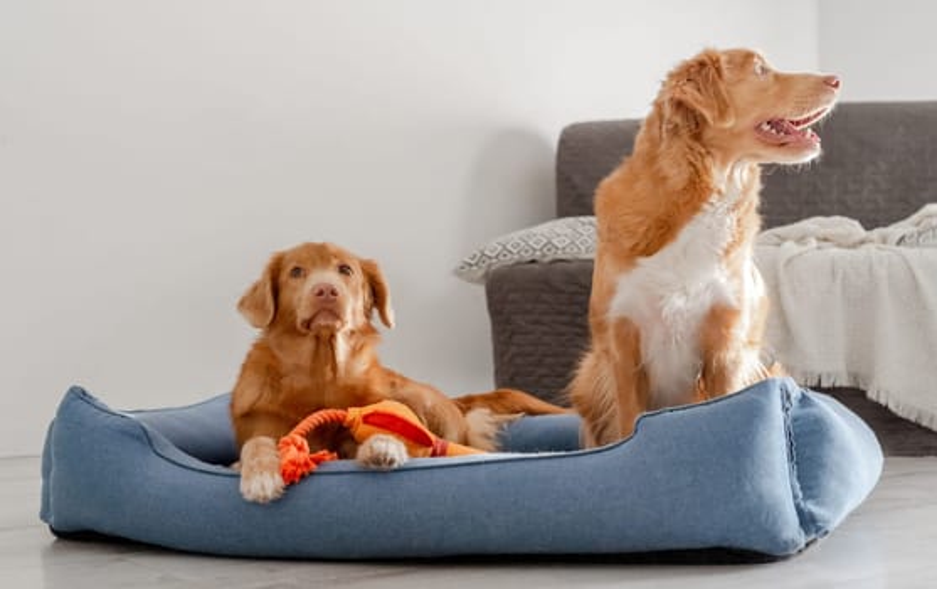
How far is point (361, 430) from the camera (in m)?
2.637
